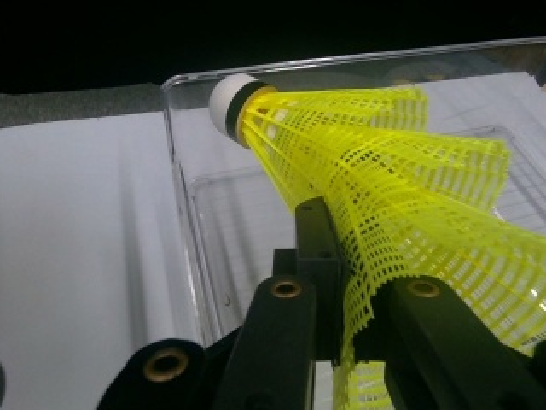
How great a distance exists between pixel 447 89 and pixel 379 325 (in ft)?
0.955

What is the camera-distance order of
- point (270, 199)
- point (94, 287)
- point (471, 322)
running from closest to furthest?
point (471, 322) < point (94, 287) < point (270, 199)

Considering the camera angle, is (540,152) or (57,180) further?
(540,152)

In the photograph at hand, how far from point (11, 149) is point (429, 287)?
0.877ft

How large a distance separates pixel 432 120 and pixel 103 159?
0.240 metres

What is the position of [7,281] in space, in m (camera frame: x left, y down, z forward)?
(0.135, 0.039, 0.198)

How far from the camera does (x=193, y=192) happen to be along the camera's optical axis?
0.233m

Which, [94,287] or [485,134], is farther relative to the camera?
[485,134]

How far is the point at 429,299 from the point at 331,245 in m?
0.022

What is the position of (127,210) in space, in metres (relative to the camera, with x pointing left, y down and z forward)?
(0.086, 0.004, 0.226)

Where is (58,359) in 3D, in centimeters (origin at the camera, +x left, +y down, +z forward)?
(9.9, 7.2, 17.8)

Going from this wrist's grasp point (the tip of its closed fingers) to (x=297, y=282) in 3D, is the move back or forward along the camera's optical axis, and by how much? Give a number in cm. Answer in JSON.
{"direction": "back", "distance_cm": 4.0}

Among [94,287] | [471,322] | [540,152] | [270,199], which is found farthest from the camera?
[540,152]

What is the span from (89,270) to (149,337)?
5.0 centimetres

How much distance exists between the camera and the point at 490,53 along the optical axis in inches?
8.63

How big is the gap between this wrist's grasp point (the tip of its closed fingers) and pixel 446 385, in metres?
0.065

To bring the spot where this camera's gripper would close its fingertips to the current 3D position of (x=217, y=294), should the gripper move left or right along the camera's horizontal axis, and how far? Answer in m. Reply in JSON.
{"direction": "left", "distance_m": 0.046}

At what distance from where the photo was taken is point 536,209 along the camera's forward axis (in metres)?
0.242

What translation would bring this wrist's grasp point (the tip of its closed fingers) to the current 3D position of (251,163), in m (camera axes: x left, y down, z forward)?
(0.031, -0.034, 0.137)

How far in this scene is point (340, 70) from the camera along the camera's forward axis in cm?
19.8

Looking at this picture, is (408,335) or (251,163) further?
(251,163)

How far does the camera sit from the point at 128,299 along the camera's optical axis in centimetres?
19.6

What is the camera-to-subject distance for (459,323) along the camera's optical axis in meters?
0.059

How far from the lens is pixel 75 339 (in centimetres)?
18.4

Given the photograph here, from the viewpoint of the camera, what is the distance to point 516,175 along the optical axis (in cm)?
25.8

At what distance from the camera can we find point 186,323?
19.0 cm
